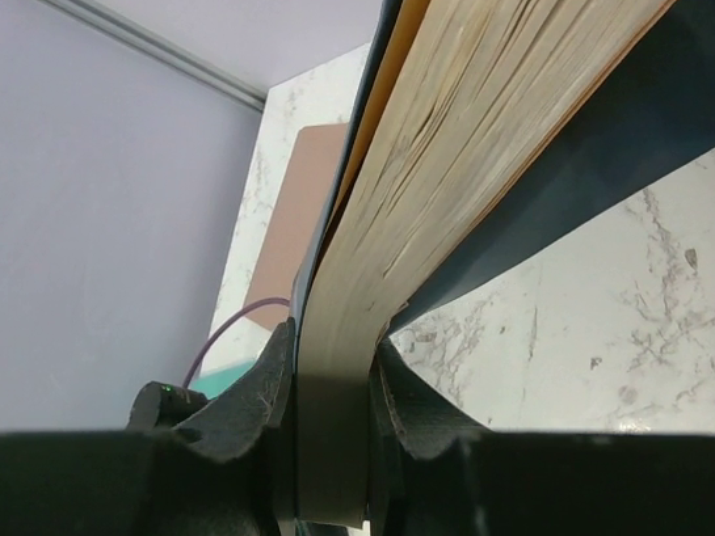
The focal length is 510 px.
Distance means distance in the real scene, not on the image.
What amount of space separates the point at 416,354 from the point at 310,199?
11.92 inches

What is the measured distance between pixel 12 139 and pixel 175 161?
0.789 ft

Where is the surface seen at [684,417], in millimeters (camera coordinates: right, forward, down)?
(216, 343, 99)

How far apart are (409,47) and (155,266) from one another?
0.844 meters

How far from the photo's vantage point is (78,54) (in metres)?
0.763

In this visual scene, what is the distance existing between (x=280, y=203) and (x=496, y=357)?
1.482 feet

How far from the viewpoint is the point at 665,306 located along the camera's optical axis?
1.205 ft

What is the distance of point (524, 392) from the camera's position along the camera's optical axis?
1.406 ft

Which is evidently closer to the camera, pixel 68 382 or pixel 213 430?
pixel 213 430

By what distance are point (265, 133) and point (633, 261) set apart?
2.190 feet

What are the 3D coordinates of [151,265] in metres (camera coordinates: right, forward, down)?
(-0.346, 0.849, -0.004)

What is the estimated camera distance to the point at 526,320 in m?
0.443

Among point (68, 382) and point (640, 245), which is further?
point (68, 382)

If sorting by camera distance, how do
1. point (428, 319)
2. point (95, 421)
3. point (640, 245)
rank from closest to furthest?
point (640, 245), point (428, 319), point (95, 421)

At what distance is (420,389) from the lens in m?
0.095

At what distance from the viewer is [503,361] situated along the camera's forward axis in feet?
1.476

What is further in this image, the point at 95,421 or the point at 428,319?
the point at 95,421

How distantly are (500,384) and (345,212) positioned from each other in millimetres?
387

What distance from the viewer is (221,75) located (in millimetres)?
896

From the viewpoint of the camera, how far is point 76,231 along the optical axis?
773 mm

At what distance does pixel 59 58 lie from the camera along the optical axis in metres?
0.746

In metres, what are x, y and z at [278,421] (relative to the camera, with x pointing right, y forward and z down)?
(-0.013, 0.081, 0.024)

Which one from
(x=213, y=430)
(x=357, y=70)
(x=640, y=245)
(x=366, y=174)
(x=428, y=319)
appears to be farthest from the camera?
(x=357, y=70)
